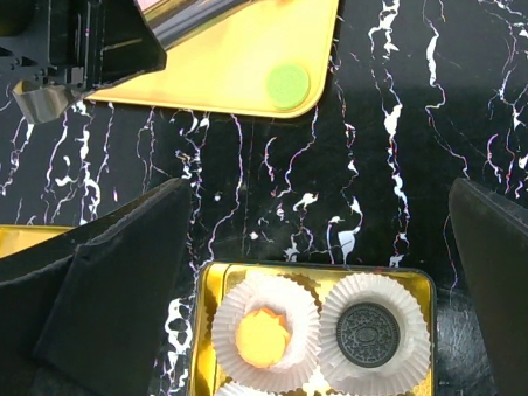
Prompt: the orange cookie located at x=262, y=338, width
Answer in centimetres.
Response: 4.0 cm

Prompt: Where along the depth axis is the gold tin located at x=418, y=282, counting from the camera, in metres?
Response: 0.329 m

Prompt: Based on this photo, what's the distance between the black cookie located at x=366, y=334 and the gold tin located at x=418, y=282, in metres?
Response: 0.057 m

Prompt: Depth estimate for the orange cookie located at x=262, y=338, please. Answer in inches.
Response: 13.6 in

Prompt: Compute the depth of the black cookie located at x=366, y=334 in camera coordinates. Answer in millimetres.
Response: 338 mm

